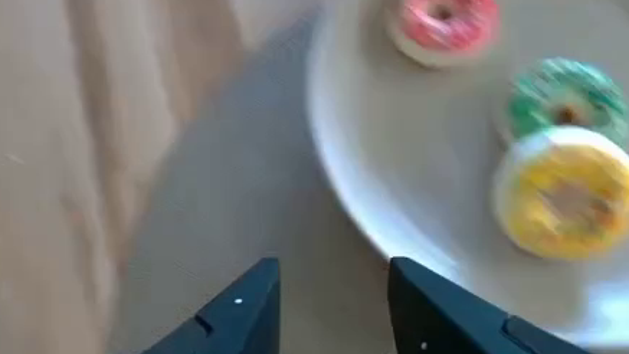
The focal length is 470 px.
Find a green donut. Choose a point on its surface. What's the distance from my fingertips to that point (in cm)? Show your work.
Where the fingertips would meet: at (338, 275), depth ≈ 10.9 cm
Green donut: at (566, 94), depth ≈ 18.6 cm
Forward = object depth - fingertip depth = 18.6 - 10.9 = 7.7 cm
Right of the fingertips ≈ 9.9 cm
Down from the fingertips ≈ -5.9 cm
Total distance = √(forward² + right² + down²) = √(7.7² + 9.9² + (-5.9)²) = 13.9 cm
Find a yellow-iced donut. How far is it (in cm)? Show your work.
Location: (569, 184)
Edge pixels: (568, 127), (568, 259)
Span in the image = 259 - 127 = 132 px
Real span ≈ 4.7 cm
Distance from the camera = focal length × real span / span in the image = 470 × 4.7 / 132 = 16.7 cm
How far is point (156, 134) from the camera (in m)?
0.23
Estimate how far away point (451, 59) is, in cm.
20.6
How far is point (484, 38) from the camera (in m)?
0.20
